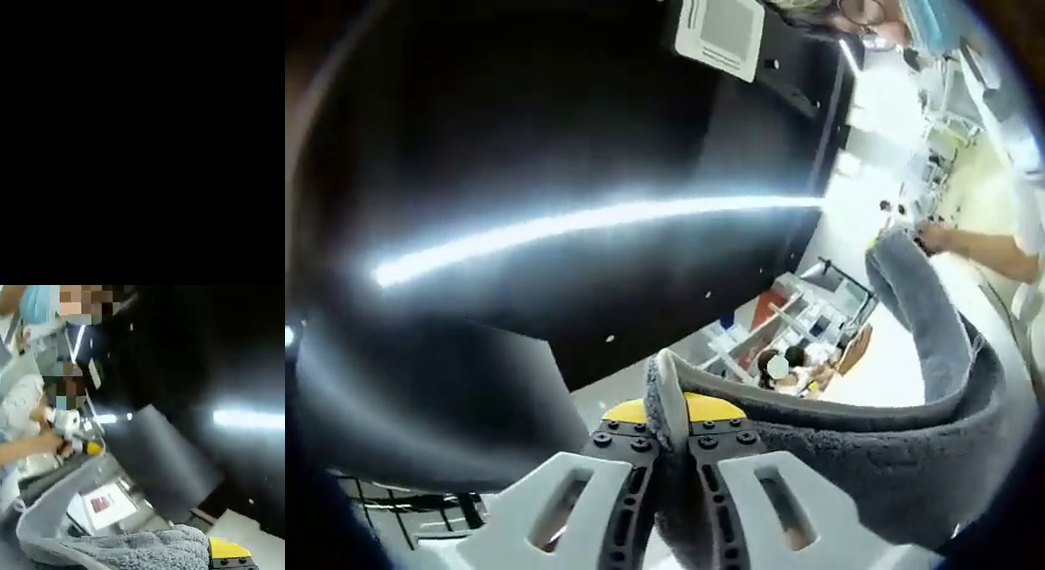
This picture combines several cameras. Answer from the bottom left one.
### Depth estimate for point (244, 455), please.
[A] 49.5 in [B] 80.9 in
B

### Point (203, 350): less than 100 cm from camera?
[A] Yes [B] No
B

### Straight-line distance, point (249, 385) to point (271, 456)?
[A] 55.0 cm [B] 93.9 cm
B

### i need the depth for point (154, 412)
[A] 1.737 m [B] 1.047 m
B

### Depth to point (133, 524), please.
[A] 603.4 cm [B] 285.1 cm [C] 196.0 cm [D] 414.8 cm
D

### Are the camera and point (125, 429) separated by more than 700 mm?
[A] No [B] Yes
B

